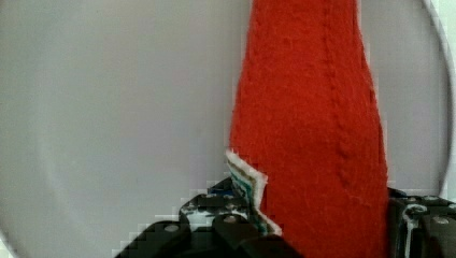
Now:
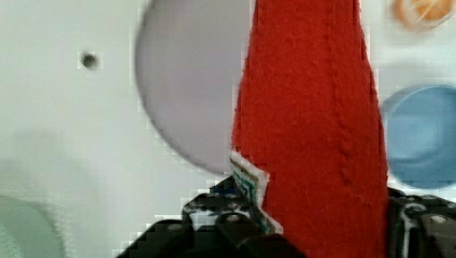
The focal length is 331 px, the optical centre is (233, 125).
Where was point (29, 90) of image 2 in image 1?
out of view
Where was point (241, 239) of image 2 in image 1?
on the gripper
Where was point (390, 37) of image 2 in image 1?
out of view
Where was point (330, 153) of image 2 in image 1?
moved
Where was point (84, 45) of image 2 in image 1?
out of view
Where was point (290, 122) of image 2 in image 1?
moved
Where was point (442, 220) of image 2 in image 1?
on the gripper
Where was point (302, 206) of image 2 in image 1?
moved
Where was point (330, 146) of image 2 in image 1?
moved
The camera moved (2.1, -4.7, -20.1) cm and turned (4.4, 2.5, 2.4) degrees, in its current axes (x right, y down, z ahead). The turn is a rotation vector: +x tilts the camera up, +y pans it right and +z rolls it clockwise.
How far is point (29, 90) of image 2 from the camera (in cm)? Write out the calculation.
Same point in image 1: out of view, so can't triangulate
Estimated depth: about 36.7 cm
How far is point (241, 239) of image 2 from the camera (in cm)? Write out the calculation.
Same point in image 1: it moves with the camera, so can't triangulate
Estimated depth: about 9.4 cm
